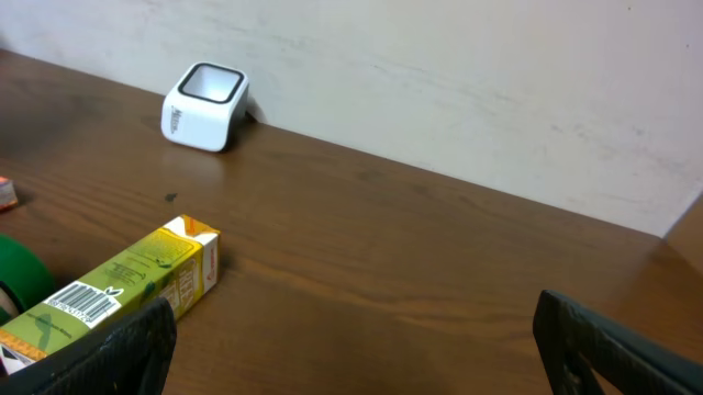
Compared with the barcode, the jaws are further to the right in the image.
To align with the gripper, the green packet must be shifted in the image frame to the right.
